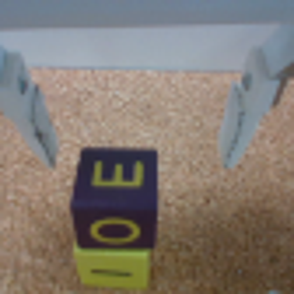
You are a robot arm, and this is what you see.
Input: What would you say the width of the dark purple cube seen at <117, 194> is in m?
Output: 0.034m.
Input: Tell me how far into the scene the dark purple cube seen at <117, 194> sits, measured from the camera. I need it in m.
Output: 0.150m.
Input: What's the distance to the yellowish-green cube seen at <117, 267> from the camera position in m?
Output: 0.177m.
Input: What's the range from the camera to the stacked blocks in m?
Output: 0.151m.
